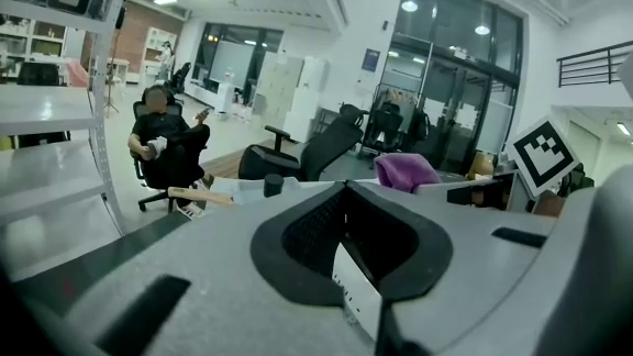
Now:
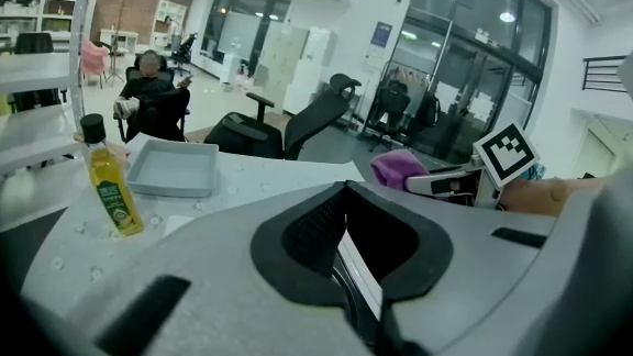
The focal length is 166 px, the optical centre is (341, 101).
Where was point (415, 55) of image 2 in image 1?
[402, 76]
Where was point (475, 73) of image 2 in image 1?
[457, 86]
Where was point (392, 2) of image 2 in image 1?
[378, 30]
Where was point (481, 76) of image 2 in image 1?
[464, 89]
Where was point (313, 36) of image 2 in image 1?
[309, 65]
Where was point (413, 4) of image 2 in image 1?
[397, 30]
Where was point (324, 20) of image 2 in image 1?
[316, 49]
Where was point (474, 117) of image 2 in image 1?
[461, 126]
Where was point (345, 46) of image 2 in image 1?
[338, 73]
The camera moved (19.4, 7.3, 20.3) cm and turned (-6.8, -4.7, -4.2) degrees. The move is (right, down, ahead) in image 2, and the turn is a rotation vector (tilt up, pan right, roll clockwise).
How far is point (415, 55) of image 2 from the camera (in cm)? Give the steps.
Same point in image 1: (402, 76)
Lens distortion: small
Corrected for the turn = (402, 76) rotated by (6.8, 4.7, 4.2) degrees = (422, 60)
Shift in x = 422 - 415 = 7 px, too small to triangulate
Depth ≈ 303.2 cm
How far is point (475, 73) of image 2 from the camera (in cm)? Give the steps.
Same point in image 1: (457, 86)
Lens distortion: too large to triangulate
Depth ≈ 283.3 cm
